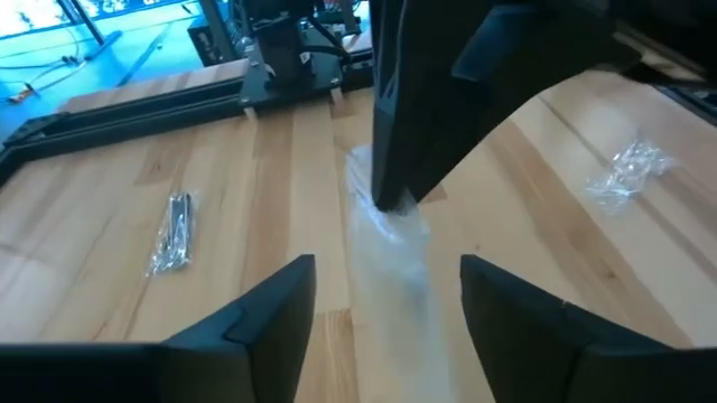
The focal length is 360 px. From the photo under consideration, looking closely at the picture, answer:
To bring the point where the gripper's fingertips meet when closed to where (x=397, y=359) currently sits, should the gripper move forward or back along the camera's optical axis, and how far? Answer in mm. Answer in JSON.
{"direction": "forward", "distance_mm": 98}

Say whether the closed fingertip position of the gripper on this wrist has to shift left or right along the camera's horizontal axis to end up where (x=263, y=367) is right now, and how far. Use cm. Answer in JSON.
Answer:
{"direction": "left", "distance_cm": 2.7}

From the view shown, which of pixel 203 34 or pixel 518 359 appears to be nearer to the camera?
pixel 518 359

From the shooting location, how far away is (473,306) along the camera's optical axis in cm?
9.5

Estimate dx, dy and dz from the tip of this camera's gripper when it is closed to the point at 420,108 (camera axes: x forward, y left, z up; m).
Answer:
(-0.010, -0.006, 0.046)

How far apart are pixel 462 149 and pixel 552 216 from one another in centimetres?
18.7

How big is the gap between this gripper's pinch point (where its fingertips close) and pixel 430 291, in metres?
0.14

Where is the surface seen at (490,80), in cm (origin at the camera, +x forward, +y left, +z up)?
(9.8, -3.5, 3.4)

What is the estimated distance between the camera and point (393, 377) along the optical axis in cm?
20.1

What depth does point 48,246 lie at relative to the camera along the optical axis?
33.5 cm

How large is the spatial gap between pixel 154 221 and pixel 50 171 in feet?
0.71

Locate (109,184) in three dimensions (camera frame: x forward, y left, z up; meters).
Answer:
(0.394, 0.276, 0.023)

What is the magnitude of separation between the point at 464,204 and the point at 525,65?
7.78 inches

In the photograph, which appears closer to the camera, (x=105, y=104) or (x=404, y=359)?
(x=404, y=359)

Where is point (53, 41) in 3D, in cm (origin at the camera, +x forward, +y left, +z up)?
(387.6, 331.9, 176.0)

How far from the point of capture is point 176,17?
3965 millimetres

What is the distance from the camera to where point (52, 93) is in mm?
2941

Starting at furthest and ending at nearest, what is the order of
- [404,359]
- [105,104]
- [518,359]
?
[105,104], [404,359], [518,359]

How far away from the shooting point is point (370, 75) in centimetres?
44.0

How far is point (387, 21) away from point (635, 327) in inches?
8.25

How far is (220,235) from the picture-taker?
30.6 centimetres

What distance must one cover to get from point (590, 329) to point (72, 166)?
54.6cm

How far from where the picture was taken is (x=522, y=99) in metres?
0.10

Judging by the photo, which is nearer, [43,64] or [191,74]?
[191,74]

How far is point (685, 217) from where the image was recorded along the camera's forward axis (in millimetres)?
242

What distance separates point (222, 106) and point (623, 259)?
0.43 metres

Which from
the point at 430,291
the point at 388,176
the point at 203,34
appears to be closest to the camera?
the point at 388,176
